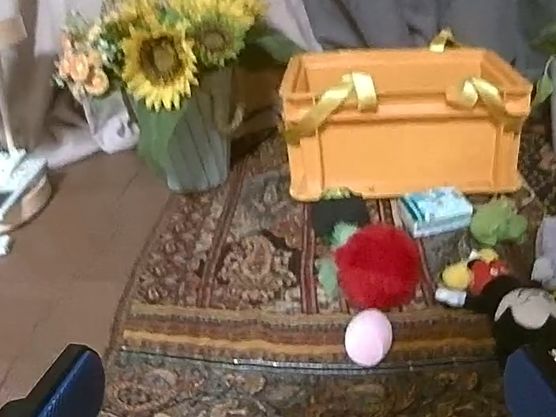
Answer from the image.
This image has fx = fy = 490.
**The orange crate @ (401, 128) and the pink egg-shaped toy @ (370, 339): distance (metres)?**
0.268

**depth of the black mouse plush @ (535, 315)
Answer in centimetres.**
33.3

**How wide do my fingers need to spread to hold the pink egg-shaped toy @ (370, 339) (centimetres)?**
3.8

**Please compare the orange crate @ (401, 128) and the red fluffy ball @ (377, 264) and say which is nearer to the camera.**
red fluffy ball

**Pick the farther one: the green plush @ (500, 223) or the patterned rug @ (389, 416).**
green plush

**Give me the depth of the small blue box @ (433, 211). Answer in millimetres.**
513

